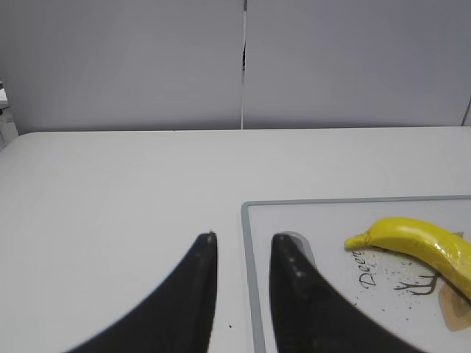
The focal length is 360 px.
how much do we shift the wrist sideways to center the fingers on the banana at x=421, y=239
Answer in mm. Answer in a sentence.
The horizontal offset in the image from the tool tip to the banana at x=421, y=239 is 168mm to the right.
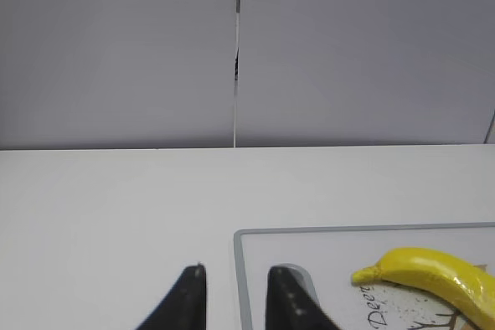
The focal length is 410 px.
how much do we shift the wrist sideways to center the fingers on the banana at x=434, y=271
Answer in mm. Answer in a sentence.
The horizontal offset in the image from the tool tip to the banana at x=434, y=271 is 166mm to the right.
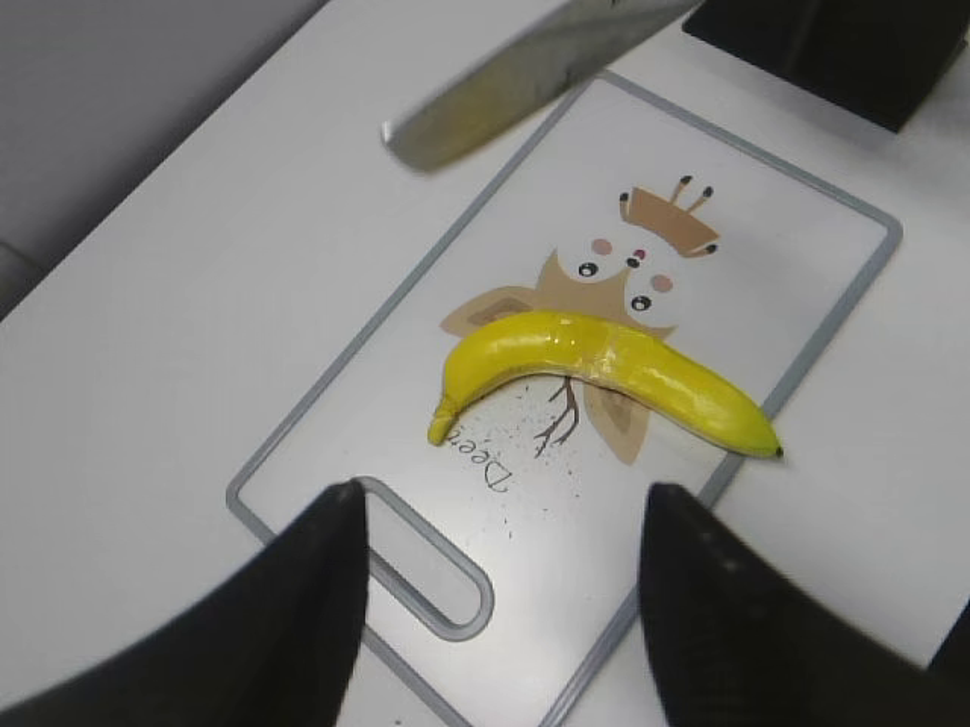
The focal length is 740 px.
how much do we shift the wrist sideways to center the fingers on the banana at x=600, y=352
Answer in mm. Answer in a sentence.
The horizontal offset in the image from the tool tip to the banana at x=600, y=352 is 56mm to the right.
